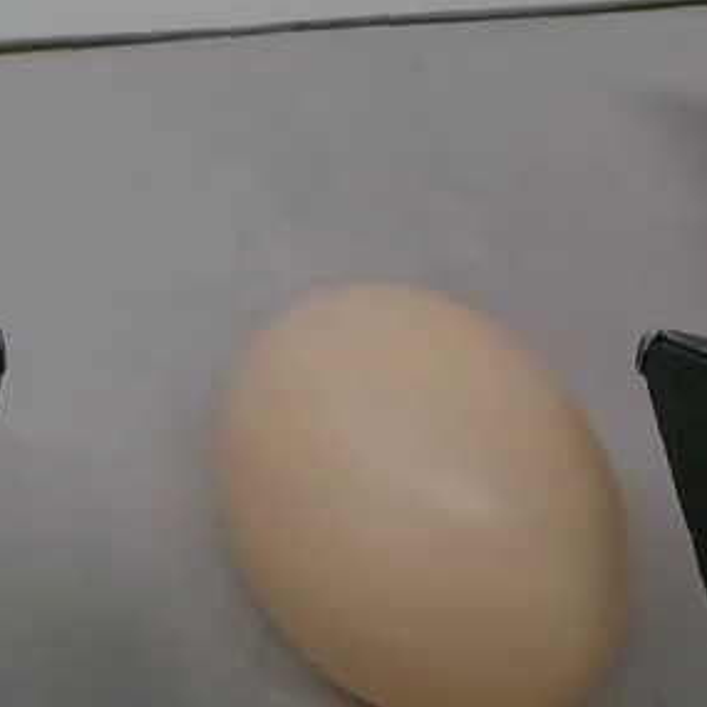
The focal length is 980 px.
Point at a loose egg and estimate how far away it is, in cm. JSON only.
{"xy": [425, 504], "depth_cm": 8.8}
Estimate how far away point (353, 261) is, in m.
0.147
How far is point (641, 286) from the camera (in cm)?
14.6
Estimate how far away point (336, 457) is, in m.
0.091
